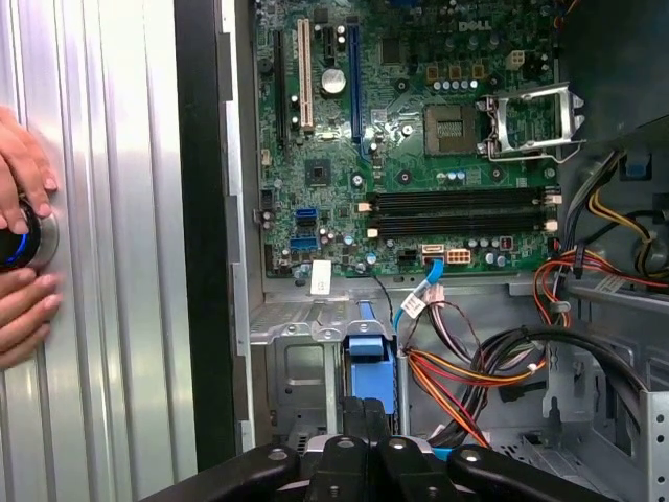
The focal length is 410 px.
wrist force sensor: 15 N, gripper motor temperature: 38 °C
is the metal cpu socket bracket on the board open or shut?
open
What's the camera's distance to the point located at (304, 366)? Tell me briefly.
36.5 cm.
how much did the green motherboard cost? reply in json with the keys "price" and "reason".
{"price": null, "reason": "can't tell the price from a photo"}
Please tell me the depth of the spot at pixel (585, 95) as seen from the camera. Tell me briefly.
30.7 cm, roughly.
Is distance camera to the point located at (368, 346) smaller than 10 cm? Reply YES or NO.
NO
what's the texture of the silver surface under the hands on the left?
ridged metal with long parallel grooves
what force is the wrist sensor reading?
the wrist force sensor reads 15 N.
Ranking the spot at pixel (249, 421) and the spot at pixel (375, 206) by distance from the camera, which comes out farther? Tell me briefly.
The spot at pixel (375, 206), it's more distant.
